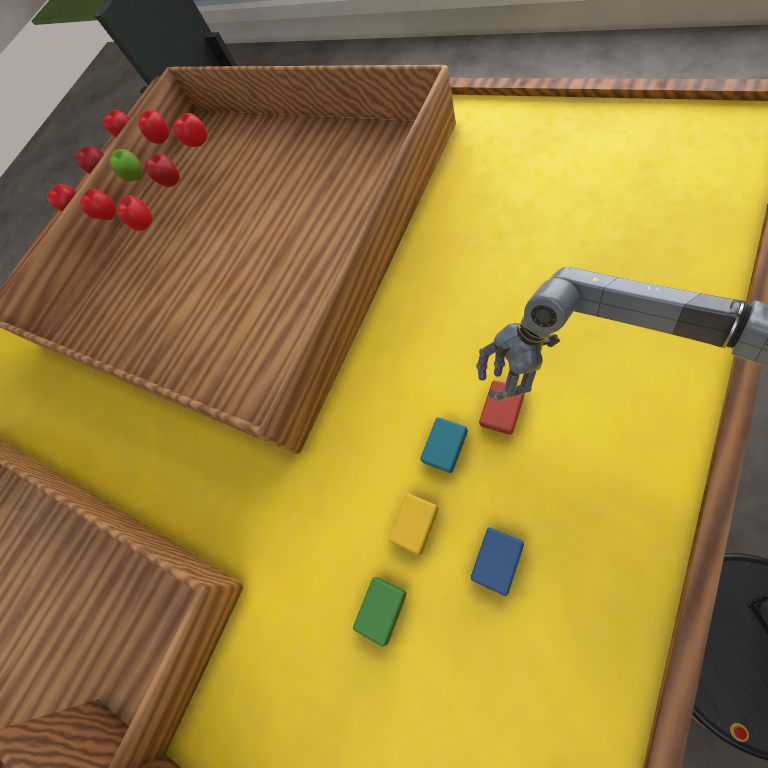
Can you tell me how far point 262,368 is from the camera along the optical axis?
146.1cm

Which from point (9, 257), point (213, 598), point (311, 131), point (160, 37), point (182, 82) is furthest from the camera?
point (9, 257)

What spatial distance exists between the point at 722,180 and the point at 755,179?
78 millimetres

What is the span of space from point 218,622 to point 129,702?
329 mm

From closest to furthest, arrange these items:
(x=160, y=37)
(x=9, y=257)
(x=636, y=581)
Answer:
(x=636, y=581) < (x=160, y=37) < (x=9, y=257)

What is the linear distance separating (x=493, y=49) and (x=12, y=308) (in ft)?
11.387

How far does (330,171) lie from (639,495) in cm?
152.5

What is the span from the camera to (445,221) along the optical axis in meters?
1.500

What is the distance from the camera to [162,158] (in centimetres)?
168.8

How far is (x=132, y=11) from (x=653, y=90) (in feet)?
8.004

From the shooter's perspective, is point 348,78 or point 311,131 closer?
point 348,78

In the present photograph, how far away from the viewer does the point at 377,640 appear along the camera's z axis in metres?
1.039

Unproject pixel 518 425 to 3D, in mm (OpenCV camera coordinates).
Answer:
(357, 110, 1175)

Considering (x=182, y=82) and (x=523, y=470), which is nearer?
(x=523, y=470)

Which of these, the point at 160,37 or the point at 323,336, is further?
the point at 160,37

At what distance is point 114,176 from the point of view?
1910 millimetres

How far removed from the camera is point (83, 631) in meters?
1.287

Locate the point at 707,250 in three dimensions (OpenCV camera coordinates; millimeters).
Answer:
(884, -365, 1209)

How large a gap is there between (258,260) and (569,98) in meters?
1.247

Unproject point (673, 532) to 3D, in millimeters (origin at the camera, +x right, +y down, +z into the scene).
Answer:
(648, 332, 990)

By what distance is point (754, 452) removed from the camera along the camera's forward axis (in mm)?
1854

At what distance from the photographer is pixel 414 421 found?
1261 millimetres

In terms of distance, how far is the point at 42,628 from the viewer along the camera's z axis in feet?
4.359
